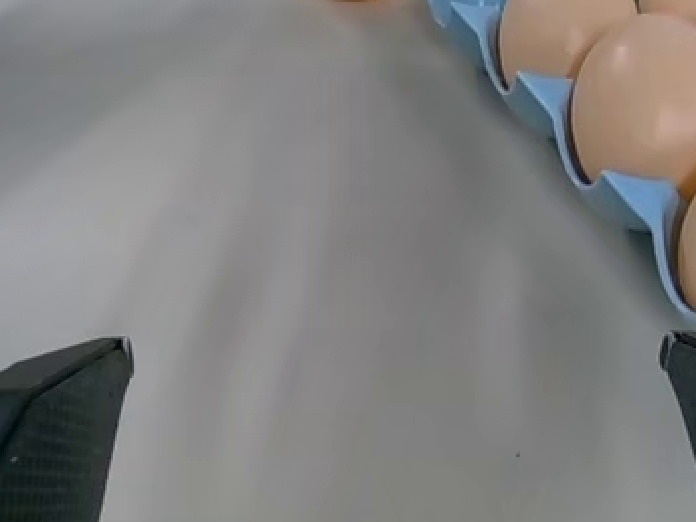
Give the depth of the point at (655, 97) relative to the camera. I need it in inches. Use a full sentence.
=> Seen from the camera, the point at (655, 97) lies at a depth of 7.4 inches.
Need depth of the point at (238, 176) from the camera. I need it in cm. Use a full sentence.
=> From the lens, the point at (238, 176) is about 25.1 centimeters away.
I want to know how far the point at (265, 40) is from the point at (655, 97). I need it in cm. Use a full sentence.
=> The point at (655, 97) lies at a distance from the point at (265, 40) of about 16.4 centimeters.
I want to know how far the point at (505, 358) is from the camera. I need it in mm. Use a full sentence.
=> The distance between the lens and the point at (505, 358) is 195 millimeters.
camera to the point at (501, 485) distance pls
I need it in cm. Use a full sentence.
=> The estimated depth of the point at (501, 485) from the camera is 17.0 centimeters.
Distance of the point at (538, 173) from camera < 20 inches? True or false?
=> True
